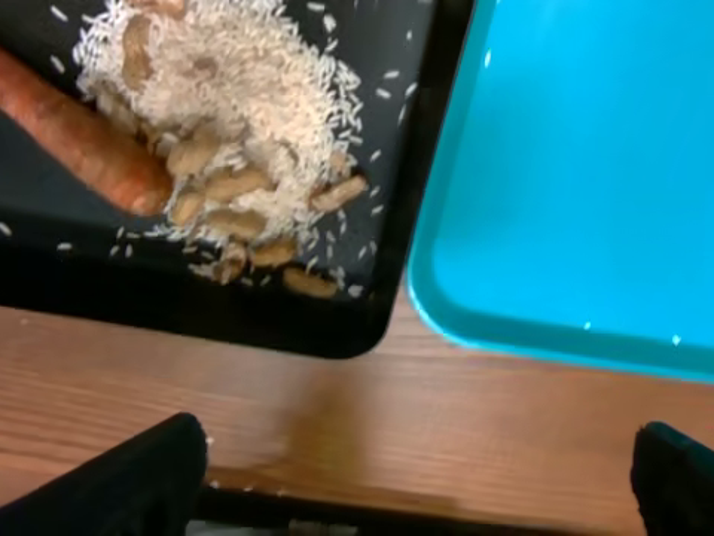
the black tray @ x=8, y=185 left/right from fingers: 7.6 in to the left
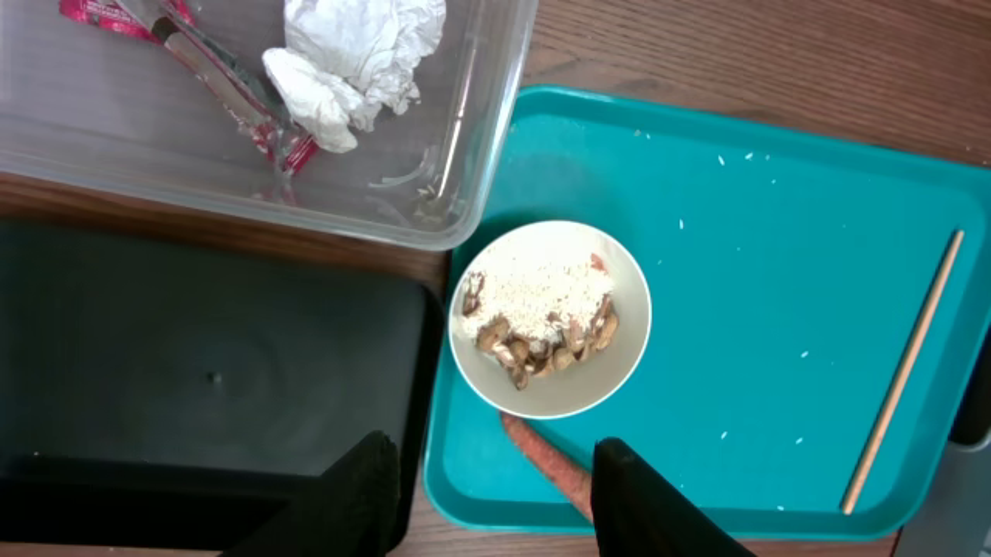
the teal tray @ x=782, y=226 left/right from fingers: 7.9 in to the right
